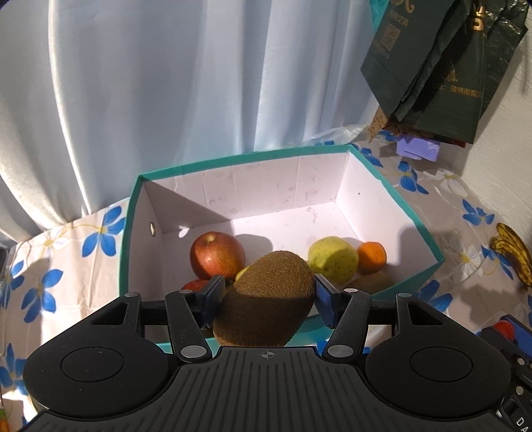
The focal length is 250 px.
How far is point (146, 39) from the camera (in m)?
0.247
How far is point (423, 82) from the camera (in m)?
0.246
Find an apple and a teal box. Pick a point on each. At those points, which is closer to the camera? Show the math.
Apple: at (215, 254), depth ≈ 25.6 cm
Teal box: at (129, 232), depth ≈ 21.4 cm
Compare the depths: 21.4 < 25.6
Closer: teal box
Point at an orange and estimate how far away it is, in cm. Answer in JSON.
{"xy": [372, 256], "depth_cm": 28.2}
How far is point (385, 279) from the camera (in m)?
0.259
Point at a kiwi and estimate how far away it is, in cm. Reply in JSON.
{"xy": [269, 299], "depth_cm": 11.8}
